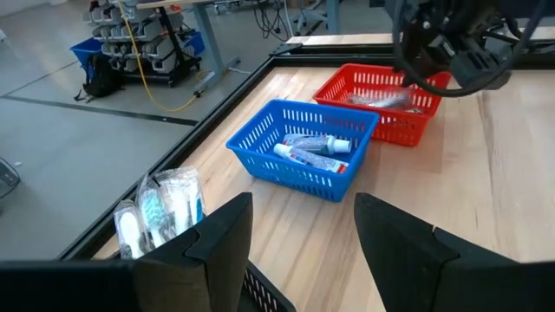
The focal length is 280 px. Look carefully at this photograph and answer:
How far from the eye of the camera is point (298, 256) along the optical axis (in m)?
0.271

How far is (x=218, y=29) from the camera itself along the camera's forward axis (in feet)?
14.138

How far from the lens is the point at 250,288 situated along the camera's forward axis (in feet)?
0.755

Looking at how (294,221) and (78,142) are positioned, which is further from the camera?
(78,142)

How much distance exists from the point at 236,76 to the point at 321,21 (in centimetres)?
151.9

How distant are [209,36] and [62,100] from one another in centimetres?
191.4

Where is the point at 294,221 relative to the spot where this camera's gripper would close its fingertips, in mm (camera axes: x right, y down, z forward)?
(5, 49, 194)

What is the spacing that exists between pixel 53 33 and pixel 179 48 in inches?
150.37

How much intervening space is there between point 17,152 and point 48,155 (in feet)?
1.368

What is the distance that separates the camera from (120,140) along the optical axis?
2293 mm

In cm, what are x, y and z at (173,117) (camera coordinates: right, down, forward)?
(-93.4, -36.0, 244.4)

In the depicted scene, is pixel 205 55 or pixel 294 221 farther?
pixel 205 55

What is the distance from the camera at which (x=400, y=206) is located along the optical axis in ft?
0.962

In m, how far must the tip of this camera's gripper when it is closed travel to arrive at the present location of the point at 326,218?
0.198

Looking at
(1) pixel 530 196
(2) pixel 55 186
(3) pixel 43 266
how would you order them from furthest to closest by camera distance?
1. (2) pixel 55 186
2. (1) pixel 530 196
3. (3) pixel 43 266

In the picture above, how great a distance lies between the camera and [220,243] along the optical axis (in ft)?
0.226

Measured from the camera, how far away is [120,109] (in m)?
2.770

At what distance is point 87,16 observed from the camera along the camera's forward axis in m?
2.797

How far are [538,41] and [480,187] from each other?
0.353m

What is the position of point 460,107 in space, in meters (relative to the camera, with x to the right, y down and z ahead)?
(0.258, -0.073, 0.398)

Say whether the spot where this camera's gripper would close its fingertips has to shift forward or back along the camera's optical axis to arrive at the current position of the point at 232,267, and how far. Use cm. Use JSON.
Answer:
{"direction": "back", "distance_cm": 3.0}

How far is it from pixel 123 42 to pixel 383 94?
3.209m

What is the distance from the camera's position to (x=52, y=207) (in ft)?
5.917

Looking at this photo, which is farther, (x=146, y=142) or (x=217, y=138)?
(x=146, y=142)

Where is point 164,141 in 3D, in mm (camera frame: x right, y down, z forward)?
(-892, -131, 2159)

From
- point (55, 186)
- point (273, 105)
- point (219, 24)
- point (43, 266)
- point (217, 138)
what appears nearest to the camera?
point (43, 266)

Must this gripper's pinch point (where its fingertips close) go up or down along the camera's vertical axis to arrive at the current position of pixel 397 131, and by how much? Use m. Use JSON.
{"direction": "up", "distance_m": 0.052}
